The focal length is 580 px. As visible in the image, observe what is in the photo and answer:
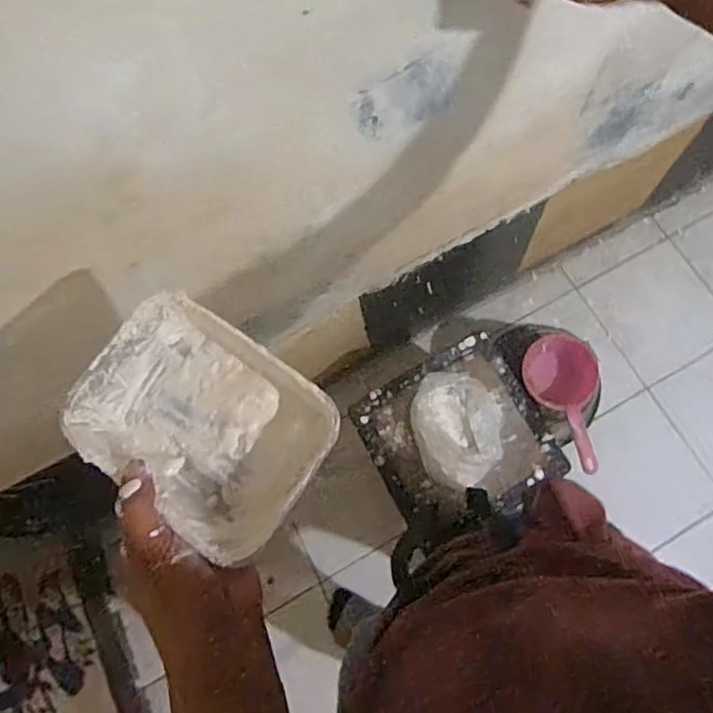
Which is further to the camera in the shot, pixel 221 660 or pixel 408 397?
pixel 408 397

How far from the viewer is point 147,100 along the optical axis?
432 millimetres

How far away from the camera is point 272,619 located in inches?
52.42

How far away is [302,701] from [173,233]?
1.075 m

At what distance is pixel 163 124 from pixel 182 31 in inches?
3.47

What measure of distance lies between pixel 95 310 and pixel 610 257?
125.6 centimetres

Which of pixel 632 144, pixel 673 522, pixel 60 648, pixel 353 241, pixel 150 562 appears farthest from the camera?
pixel 673 522

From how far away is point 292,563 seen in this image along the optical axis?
1.368m

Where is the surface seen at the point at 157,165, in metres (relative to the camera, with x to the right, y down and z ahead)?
(-0.174, -0.168, 0.505)

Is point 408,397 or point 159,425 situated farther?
point 408,397

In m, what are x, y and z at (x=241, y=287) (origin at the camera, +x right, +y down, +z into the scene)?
(-0.146, -0.092, 0.755)

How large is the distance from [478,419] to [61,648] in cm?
85.3

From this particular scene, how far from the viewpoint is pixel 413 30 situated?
0.477 m

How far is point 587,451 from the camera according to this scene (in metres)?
1.054

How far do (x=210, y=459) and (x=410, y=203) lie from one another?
1.582 feet

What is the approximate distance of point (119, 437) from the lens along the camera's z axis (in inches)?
17.03

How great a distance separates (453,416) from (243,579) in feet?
2.166

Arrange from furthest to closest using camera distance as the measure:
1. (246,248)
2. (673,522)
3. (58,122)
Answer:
(673,522), (246,248), (58,122)

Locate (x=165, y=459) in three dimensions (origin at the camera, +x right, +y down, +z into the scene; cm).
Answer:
(-13.4, 7.0, 43.8)

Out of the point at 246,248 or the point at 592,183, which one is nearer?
the point at 246,248

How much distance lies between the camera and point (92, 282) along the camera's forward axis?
1.943ft

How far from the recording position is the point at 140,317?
42.2cm

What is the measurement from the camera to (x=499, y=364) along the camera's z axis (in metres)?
1.077
